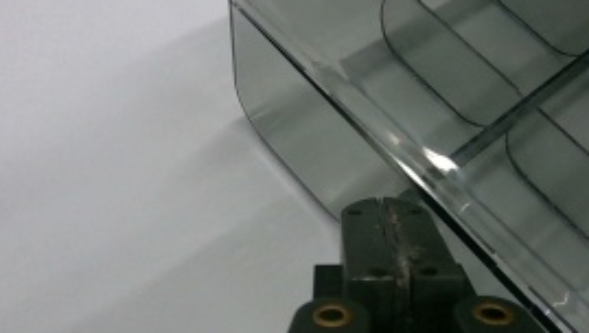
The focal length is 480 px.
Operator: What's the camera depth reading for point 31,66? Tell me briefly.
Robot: Looks like 16.2 cm.
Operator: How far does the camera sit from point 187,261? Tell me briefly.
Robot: Point 187,261 sits about 13.2 cm away.
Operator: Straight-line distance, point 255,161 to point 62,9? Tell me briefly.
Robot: It's about 8.8 cm.
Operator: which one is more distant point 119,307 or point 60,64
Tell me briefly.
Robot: That's point 60,64.
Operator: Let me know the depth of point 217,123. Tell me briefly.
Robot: Around 15.6 cm.
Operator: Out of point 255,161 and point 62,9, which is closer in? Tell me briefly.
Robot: Point 255,161 is closest.
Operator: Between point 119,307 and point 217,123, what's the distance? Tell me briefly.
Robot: They're about 6.2 cm apart.
